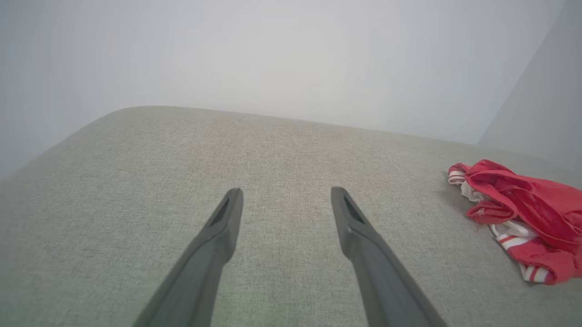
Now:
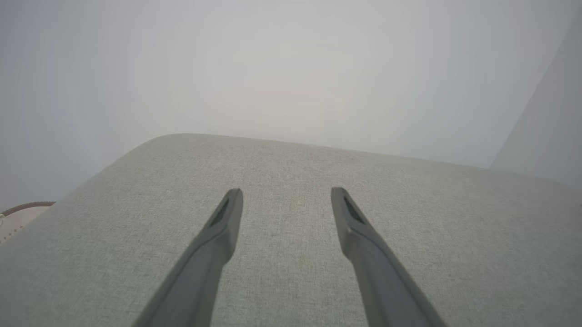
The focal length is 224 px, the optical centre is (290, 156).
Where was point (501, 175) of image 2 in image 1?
[492, 151]
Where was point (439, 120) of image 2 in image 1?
[430, 94]
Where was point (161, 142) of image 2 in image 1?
[121, 116]
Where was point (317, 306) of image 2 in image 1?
[298, 307]
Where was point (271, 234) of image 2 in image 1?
[244, 222]
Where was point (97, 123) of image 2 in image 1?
[52, 95]
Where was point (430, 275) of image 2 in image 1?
[425, 263]
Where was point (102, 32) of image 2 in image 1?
out of view
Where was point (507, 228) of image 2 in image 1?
hidden
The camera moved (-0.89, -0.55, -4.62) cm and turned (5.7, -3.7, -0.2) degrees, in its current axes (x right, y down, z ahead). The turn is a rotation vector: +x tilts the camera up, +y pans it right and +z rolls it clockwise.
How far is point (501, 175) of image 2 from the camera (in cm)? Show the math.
Same point in image 1: (492, 151)
Lens distortion: too large to triangulate
Depth ≈ 47.1 cm
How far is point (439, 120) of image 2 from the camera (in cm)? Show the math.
Same point in image 1: (430, 94)
Lens distortion: small
Without the rotation = (430, 94) rotated by (-5.7, 3.7, 0.2) degrees = (448, 116)
Disparity in x = 448 - 439 = 9 px, too small to triangulate
Depth ≈ 66.8 cm
